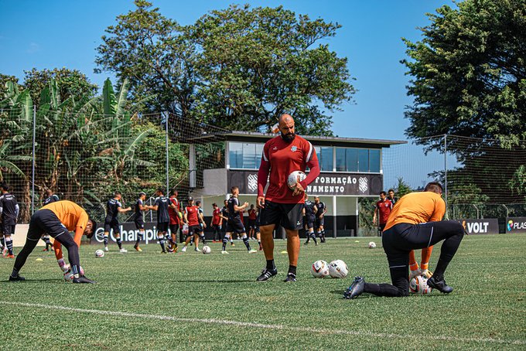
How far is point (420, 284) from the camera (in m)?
7.70
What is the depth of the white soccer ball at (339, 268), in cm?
982.0
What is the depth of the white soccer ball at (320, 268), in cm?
993.0
